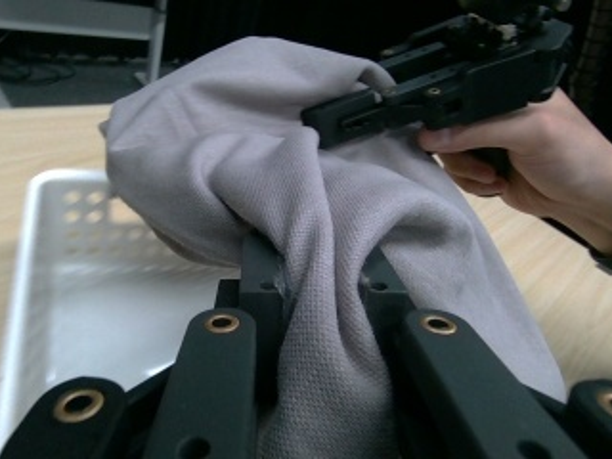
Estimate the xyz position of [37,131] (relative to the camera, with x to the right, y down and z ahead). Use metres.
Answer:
(-0.278, -0.102, 0.403)

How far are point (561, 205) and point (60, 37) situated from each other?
243.0cm

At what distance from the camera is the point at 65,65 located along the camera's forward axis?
6.636 ft

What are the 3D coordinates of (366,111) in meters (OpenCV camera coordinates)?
(0.030, -0.060, 0.215)

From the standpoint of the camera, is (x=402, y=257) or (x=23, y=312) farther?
(x=23, y=312)

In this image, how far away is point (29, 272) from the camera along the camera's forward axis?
0.633 ft

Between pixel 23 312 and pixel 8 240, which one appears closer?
pixel 23 312

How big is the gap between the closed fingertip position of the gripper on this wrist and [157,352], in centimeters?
19.2

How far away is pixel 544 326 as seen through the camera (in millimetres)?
437

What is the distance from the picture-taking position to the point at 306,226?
90mm

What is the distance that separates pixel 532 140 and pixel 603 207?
0.06 m

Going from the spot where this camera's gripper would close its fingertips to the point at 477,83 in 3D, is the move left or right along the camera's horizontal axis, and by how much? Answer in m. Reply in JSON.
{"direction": "right", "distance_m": 0.082}

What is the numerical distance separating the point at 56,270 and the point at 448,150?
0.885ft

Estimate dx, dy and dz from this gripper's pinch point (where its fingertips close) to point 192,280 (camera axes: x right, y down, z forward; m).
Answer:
(-0.089, 0.032, 0.207)

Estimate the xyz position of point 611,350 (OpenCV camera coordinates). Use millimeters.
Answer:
(303, 122, 442)

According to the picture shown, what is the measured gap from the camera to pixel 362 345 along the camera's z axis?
76 millimetres

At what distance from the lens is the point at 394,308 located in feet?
0.27

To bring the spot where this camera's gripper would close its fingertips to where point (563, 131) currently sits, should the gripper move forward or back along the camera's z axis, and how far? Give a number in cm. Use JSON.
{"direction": "forward", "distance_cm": 11.0}

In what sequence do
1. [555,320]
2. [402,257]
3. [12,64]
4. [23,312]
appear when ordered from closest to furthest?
[402,257], [23,312], [555,320], [12,64]

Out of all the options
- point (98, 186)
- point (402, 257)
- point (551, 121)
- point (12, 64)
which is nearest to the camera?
point (402, 257)

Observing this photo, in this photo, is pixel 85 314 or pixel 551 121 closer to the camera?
pixel 551 121

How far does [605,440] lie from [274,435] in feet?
0.16

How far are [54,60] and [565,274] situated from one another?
94.18 inches

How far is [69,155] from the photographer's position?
1.280 ft

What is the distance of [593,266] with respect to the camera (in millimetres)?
581

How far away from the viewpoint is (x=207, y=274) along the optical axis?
1.088 feet

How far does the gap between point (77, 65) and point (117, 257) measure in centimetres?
223.2
